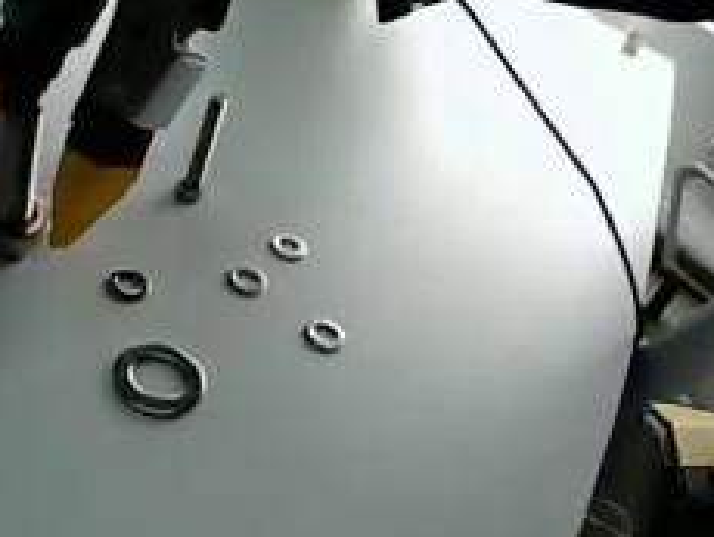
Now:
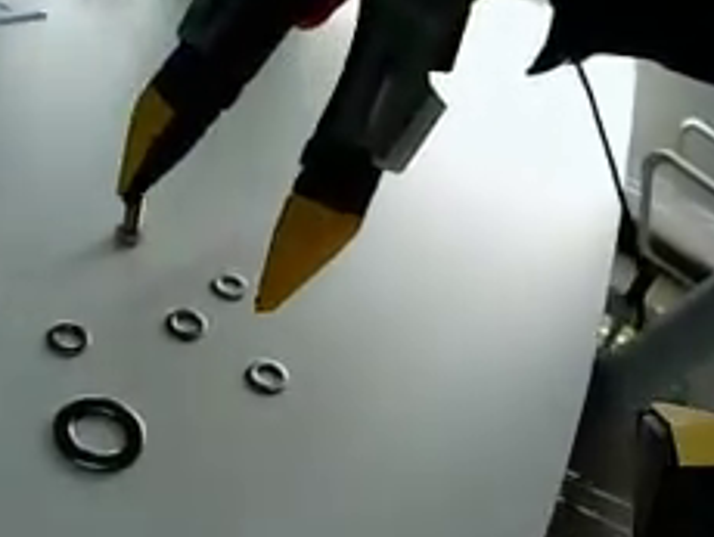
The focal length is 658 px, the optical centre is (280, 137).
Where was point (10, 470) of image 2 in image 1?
[68, 413]
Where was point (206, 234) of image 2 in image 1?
[264, 196]
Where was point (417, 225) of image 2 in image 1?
[459, 209]
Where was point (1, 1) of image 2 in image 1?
out of view
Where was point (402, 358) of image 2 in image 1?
[451, 331]
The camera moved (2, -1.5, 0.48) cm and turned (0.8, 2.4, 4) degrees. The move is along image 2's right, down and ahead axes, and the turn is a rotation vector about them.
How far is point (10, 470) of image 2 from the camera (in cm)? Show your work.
Same point in image 1: (68, 413)
Lens distortion: too large to triangulate
Depth ~ 20.2 cm
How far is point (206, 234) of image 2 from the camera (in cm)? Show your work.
Same point in image 1: (264, 196)
Lens distortion: small
With the camera's turn undone = (264, 196) rotated by (-0.8, -2.4, -4) degrees = (241, 207)
Disparity in x = 241 - 206 = 35 px
Pixels from centre = 241 - 280 = -39 px
Depth = (focal length * move right - pixels from centre * move ahead) / disparity = (658 * 2 - (-39) * 0.48) / 35 = (1316 - (-18.72)) / 35 = 1334.72 / 35 = 38.1 cm
